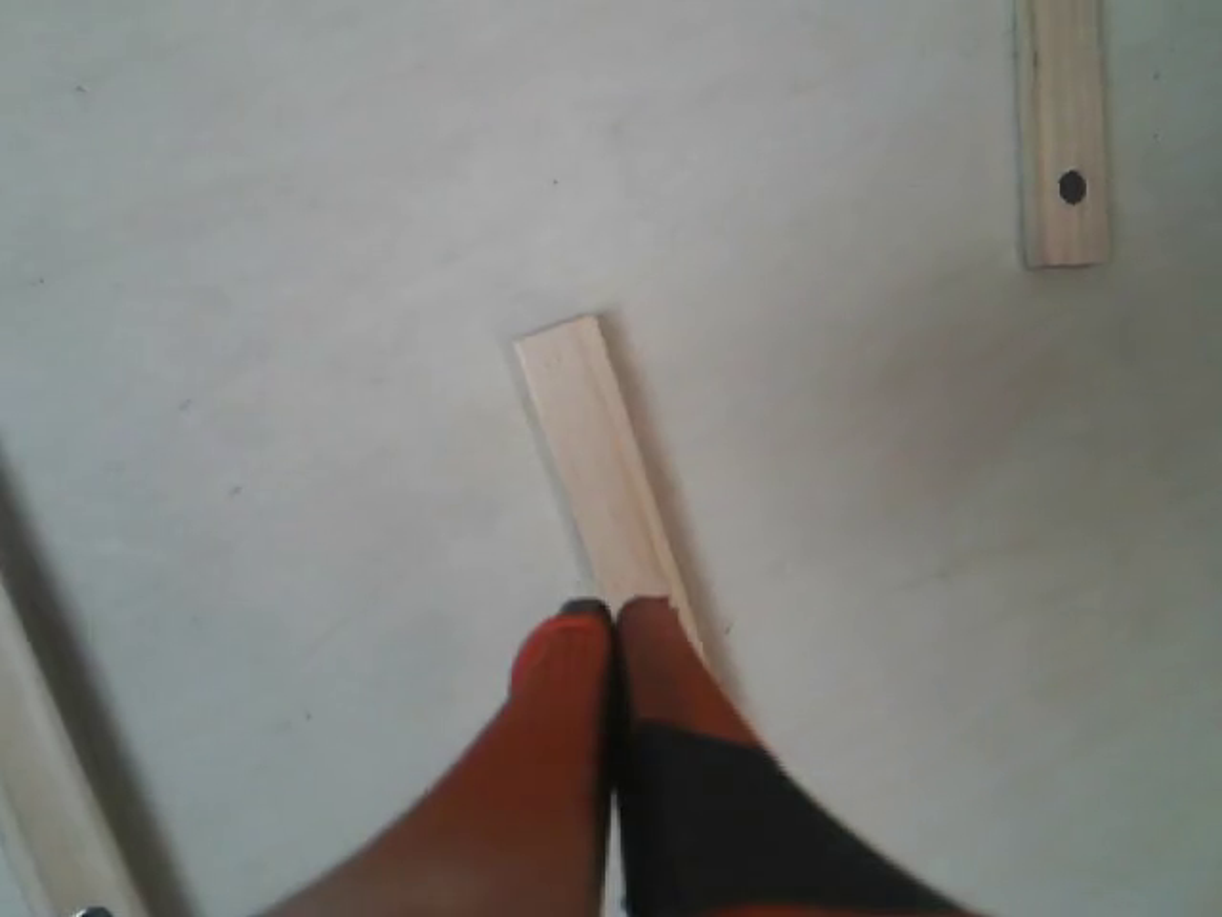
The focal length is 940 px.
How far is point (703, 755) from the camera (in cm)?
8.1
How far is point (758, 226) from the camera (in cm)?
20.2
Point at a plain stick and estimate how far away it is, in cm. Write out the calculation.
Pixel: (596, 447)
Endpoints: (570, 509), (648, 483)
Span in pixels = √((648 - 570)² + (509 - 483)²) = 82 px
Physical span ≈ 1.7 cm
Distance from the camera = focal length · physical span / span in pixels = 940 · 1.7 / 82 = 19.5 cm
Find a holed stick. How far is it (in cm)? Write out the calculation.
Pixel: (1062, 115)
Endpoints: (1019, 134), (1108, 132)
Span in pixels = √((1108 - 1019)² + (134 - 132)²) = 89 px
Physical span ≈ 2.1 cm
Distance from the camera = focal length · physical span / span in pixels = 940 · 2.1 / 89 = 22.2 cm
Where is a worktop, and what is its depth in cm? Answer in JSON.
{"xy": [287, 287], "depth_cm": 18.1}
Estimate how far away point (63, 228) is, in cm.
17.2
